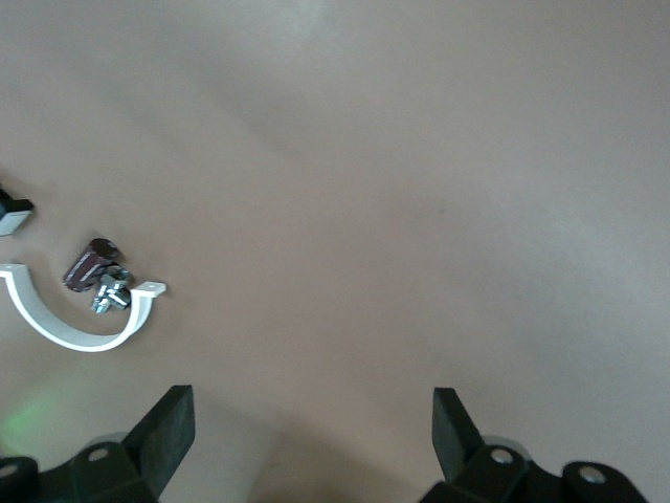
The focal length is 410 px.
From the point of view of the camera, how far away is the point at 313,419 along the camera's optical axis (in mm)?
486

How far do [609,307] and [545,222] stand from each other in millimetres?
110

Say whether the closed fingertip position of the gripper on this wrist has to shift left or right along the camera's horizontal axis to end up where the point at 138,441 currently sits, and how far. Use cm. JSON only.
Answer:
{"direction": "left", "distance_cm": 4.6}

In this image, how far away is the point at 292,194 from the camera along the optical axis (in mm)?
396

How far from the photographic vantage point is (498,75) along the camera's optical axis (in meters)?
0.338

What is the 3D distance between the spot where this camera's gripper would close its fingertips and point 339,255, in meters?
0.255

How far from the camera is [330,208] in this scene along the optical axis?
1.298ft

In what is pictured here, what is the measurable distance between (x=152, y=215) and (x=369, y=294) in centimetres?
24.2

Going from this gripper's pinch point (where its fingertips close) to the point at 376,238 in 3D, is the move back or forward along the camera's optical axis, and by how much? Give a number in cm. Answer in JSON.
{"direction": "forward", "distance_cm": 23.6}

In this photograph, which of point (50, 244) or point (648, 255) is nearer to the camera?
point (648, 255)

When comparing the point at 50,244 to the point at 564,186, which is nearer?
the point at 564,186

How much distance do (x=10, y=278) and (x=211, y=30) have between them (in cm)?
35.2

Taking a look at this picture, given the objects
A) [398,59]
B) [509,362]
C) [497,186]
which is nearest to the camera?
[398,59]

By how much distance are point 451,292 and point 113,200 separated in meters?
0.364

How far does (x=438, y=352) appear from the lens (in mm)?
433

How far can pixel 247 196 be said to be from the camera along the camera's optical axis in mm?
403

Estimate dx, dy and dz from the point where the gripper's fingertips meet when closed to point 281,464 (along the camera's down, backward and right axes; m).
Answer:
(0.205, -0.353, -0.063)

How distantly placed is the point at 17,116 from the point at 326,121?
317mm

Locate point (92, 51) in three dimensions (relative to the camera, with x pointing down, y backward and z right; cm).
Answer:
(-19.1, -37.6, -23.0)

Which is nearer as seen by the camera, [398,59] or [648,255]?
[398,59]

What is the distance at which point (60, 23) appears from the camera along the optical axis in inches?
14.64

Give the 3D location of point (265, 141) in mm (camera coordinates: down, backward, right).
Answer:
(-108, -383, -69)

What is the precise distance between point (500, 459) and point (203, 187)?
1.217ft

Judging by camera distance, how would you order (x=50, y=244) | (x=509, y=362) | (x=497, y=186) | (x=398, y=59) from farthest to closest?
(x=50, y=244)
(x=509, y=362)
(x=497, y=186)
(x=398, y=59)

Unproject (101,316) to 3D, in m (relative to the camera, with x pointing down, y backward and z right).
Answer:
(0.072, -0.477, -0.281)

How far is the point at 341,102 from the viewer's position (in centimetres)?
36.2

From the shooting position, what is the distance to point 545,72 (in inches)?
13.09
